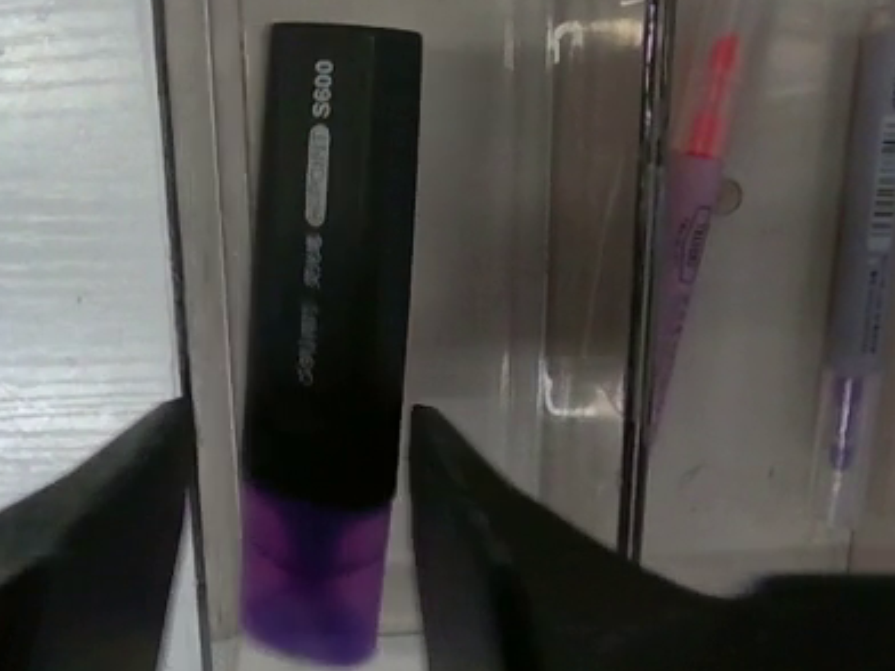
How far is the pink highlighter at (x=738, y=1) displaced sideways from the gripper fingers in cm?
9.4 cm right
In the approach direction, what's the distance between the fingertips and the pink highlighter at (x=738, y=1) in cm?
9.7 cm
